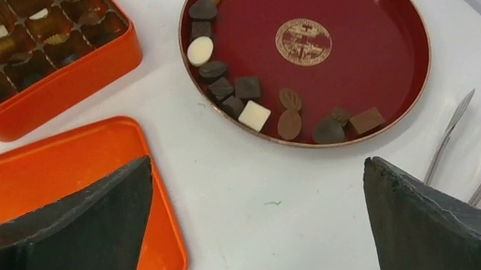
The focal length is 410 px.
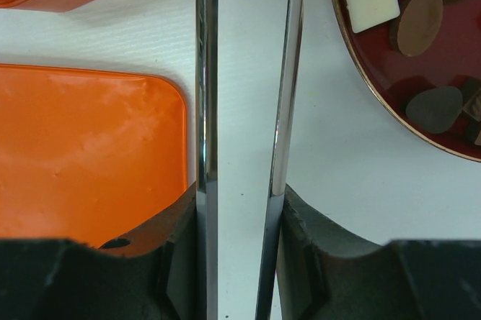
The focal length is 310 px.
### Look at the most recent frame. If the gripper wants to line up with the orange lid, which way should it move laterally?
left

